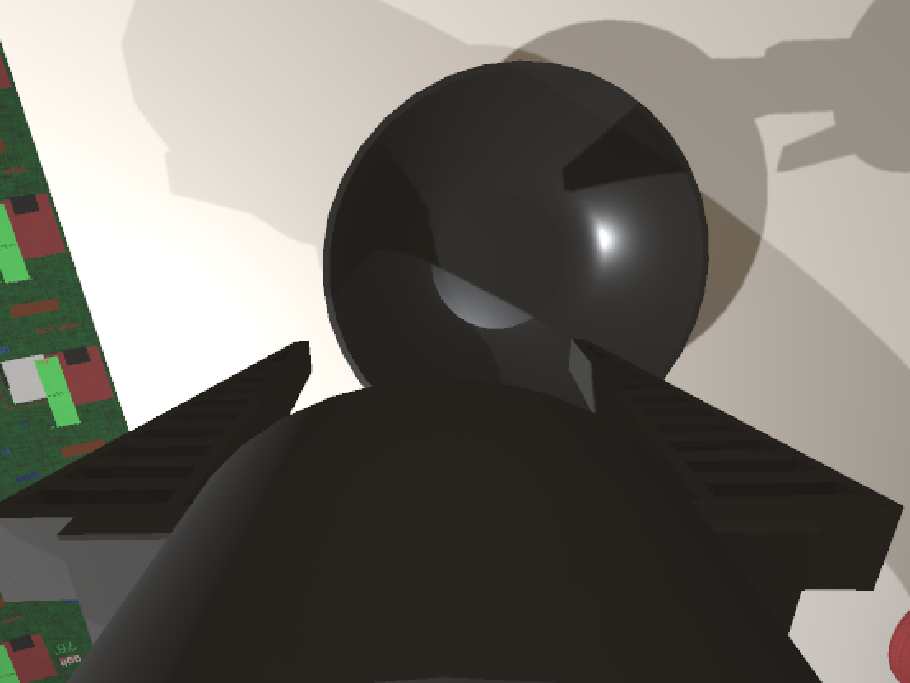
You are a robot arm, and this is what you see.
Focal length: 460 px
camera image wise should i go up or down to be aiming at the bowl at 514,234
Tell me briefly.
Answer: Needs to go up.
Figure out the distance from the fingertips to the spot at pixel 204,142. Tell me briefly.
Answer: Something like 7.1 inches.
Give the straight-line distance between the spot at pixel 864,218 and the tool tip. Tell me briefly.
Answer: About 12.1 inches straight-line.
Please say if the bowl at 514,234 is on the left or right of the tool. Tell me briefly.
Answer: My answer: right.
